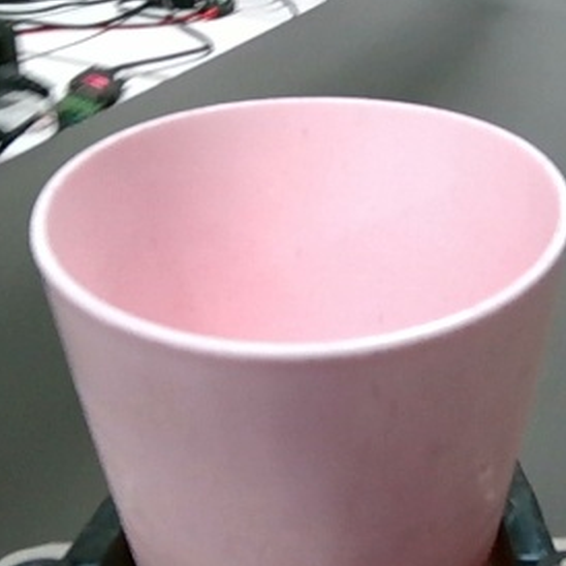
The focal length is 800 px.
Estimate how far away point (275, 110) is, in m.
0.135
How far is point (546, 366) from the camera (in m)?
0.351
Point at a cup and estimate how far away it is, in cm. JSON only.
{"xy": [308, 346], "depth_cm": 7.6}
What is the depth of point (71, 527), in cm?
25.6
